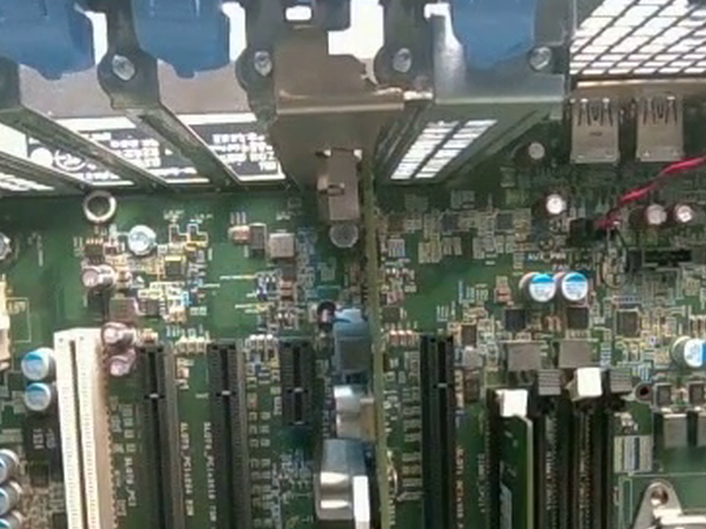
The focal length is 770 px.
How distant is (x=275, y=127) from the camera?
0.420ft

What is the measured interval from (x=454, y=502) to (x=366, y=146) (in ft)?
0.388

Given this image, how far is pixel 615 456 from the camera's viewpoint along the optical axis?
0.225 metres

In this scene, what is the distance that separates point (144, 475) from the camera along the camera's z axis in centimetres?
22.2

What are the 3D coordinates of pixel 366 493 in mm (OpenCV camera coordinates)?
(3, 47, 155)

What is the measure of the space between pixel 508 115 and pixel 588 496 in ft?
0.462

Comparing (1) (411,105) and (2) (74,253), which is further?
(2) (74,253)

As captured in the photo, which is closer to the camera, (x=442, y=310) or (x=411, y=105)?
(x=411, y=105)

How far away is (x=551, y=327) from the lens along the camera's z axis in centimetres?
22.6

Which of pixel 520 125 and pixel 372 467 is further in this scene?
pixel 372 467

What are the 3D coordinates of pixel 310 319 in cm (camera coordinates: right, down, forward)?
(-1.2, 1.6, 22.4)

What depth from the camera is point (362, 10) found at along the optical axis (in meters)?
0.116

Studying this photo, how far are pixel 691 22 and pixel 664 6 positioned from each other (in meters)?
0.012

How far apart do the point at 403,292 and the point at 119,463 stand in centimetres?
9.8

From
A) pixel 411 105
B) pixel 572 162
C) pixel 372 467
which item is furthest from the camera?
pixel 572 162

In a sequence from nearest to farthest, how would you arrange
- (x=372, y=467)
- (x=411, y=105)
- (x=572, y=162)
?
1. (x=411, y=105)
2. (x=372, y=467)
3. (x=572, y=162)

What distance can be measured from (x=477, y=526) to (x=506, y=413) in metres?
0.042

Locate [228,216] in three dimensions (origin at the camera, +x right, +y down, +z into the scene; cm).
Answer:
(-3.6, -1.3, 22.4)

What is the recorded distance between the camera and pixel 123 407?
221 millimetres

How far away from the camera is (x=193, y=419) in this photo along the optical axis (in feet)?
0.731

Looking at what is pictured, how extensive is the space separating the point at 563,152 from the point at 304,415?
0.344 ft

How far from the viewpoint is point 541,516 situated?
221 mm

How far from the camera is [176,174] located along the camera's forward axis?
0.207m
